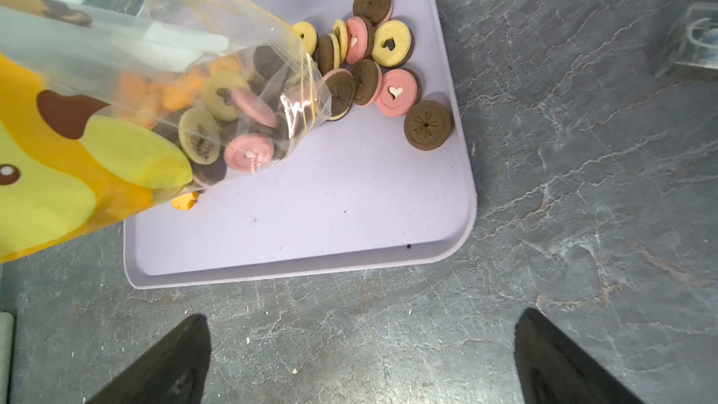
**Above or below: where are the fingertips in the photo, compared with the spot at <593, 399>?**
The fingertips appear above the spot at <593, 399> in the photo.

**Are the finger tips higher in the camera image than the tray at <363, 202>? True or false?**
False.

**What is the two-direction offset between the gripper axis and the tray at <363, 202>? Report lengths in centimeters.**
It's 0.3 cm right and 3.6 cm down in the gripper's frame.

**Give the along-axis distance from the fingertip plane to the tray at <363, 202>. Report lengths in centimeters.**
Still 12.7 cm.

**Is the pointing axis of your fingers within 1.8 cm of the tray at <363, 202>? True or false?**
False

